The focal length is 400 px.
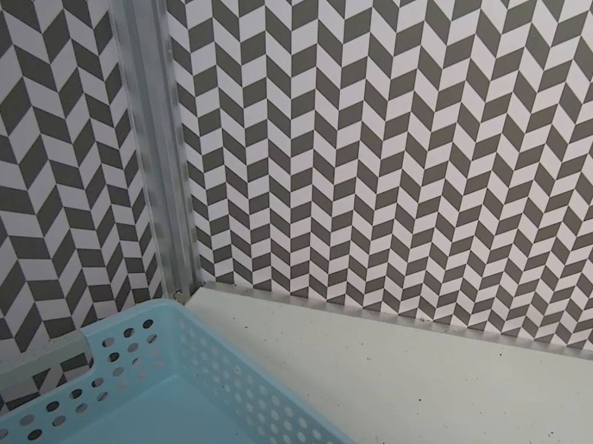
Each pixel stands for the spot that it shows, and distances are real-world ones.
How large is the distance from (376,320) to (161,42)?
37.8cm

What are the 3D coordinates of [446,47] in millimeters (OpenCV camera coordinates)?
(145, -159, 367)

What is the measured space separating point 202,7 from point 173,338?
0.980ft

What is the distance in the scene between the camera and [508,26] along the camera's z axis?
0.339 m

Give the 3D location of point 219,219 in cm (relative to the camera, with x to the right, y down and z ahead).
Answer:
(-8.6, -0.1, 54.5)

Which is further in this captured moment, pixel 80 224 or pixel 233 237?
pixel 233 237

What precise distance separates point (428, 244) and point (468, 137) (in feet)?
0.438

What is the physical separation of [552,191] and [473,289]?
0.506ft

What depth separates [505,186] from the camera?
0.403 metres

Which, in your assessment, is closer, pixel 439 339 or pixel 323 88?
pixel 323 88

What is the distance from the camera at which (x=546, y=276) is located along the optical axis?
1.418 feet

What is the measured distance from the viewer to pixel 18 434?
366 mm

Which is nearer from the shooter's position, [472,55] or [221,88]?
[472,55]

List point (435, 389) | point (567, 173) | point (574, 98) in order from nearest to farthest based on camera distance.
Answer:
1. point (574, 98)
2. point (567, 173)
3. point (435, 389)

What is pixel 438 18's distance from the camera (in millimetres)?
358

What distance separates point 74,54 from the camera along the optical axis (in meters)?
0.412

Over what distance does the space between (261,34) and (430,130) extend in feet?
0.618

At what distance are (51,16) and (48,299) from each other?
22.3 cm

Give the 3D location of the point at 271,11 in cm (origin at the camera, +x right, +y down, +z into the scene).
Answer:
(-1.7, -18.7, 41.1)

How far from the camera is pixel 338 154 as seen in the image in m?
0.455

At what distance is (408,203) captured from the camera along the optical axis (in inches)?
17.78

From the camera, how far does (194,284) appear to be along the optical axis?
59.8 cm

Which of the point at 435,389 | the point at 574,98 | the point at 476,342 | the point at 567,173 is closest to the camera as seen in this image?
the point at 574,98
